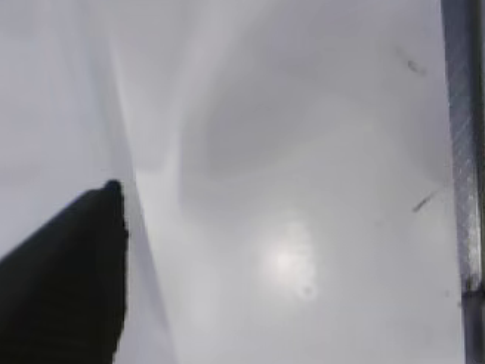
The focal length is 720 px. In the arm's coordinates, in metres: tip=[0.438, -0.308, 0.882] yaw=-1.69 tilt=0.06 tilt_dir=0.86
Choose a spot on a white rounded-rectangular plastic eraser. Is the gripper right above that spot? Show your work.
White rounded-rectangular plastic eraser: at (303, 182)
Where the gripper would land: (324, 175)
Offset right in the image ≈ -0.004 m
Offset up in the image ≈ -0.001 m
Image right, in the arm's axes = (cos(yaw), sin(yaw)) = (cos(-1.69), sin(-1.69)) = (-0.119, -0.993)
Image up, in the arm's axes = (-sin(yaw), cos(yaw)) = (0.993, -0.119)
Move = offset right × image right + offset up × image up = -0.004 × (-0.119, -0.993) + (-0.001) × (0.993, -0.119) = (-0.001, 0.004) m
Goal = tip + move = (0.438, -0.308) + (-0.001, 0.004) = (0.437, -0.304) m
Length of the move = √((-0.001)² + 0.004²) = 0.004 m
Lined up (within 0.02 m)? 0.004 < 0.02, so yes
